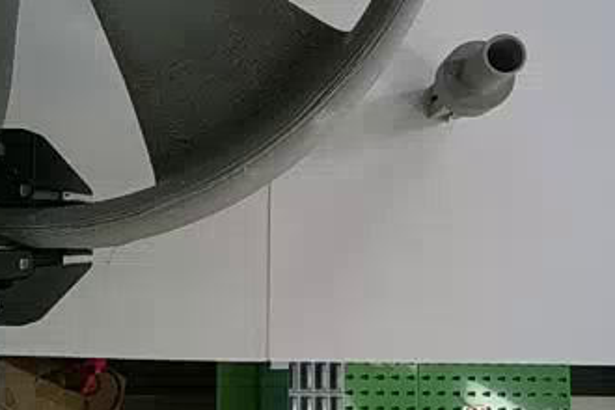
Estimate the hub's real width, not how big it looks in the image.
Roughly 6.6 centimetres
farther from camera: the grey wheel or the hub?
The hub
depth from camera for the cardboard box
Roughly 74.3 centimetres
